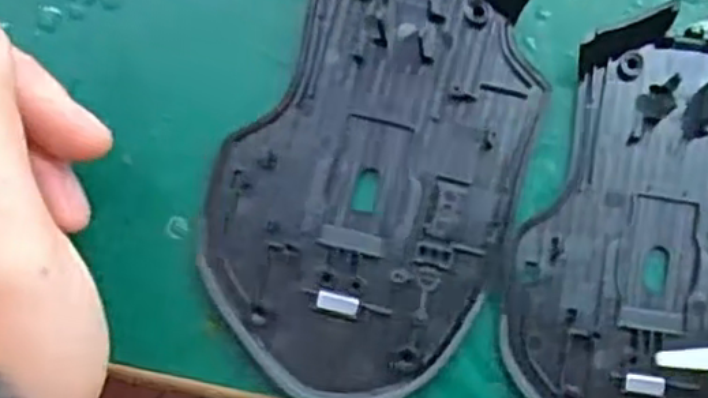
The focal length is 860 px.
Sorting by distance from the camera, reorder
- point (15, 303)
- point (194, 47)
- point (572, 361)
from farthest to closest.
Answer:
1. point (194, 47)
2. point (572, 361)
3. point (15, 303)

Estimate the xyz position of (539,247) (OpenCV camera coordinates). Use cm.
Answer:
(4.7, 1.2, 21.6)

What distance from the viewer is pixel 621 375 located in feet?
0.688

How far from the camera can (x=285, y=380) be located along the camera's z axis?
21.9 centimetres

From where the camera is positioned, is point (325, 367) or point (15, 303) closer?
point (15, 303)

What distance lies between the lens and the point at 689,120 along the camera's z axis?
0.215 metres

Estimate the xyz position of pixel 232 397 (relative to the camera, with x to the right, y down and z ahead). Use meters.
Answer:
(-0.030, 0.050, 0.222)

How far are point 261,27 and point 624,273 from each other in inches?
4.46

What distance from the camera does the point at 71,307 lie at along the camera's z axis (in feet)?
0.605

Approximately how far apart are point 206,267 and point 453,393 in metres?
0.070

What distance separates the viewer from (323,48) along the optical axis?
229 millimetres

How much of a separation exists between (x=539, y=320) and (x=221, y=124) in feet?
0.312

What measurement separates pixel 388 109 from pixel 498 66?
0.101ft

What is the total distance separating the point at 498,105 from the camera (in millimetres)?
221

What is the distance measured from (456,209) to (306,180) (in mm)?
39

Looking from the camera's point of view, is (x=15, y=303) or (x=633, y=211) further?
(x=633, y=211)

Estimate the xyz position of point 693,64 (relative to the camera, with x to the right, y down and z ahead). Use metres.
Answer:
(0.088, -0.035, 0.216)

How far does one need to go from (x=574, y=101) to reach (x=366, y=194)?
5.9 centimetres

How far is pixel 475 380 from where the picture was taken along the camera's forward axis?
0.215 metres

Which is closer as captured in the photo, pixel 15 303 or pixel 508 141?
pixel 15 303

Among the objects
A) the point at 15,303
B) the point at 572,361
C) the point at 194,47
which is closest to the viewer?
the point at 15,303

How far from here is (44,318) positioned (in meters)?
0.178

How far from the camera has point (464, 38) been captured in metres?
0.224
